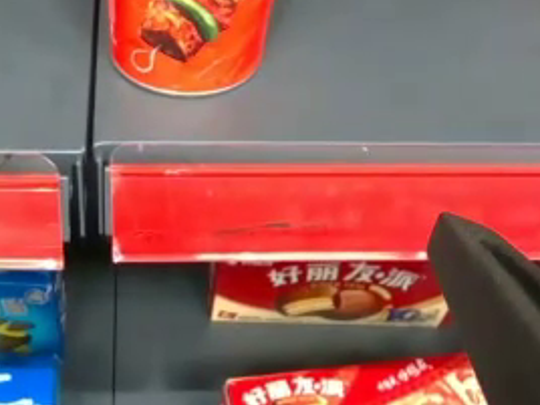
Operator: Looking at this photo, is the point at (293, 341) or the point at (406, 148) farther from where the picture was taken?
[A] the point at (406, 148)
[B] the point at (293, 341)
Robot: B
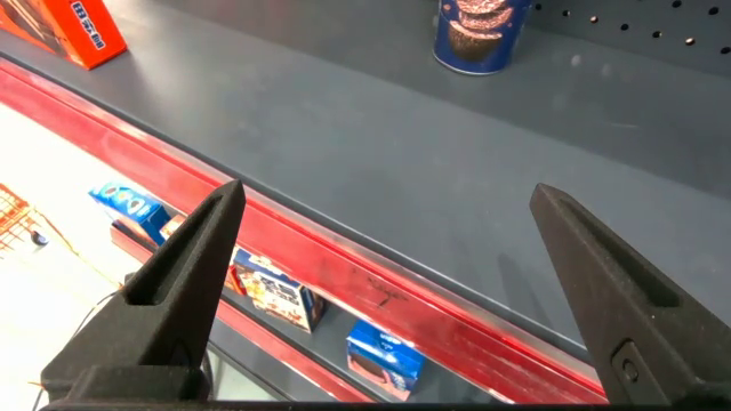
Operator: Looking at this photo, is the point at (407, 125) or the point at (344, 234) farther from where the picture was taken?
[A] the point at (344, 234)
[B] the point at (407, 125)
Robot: B
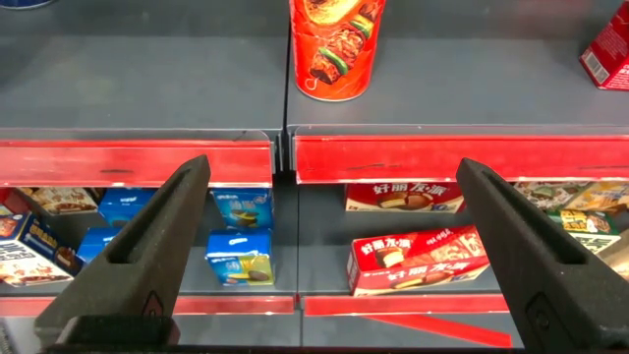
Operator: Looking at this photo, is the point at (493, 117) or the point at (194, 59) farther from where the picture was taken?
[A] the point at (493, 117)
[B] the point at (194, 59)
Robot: B
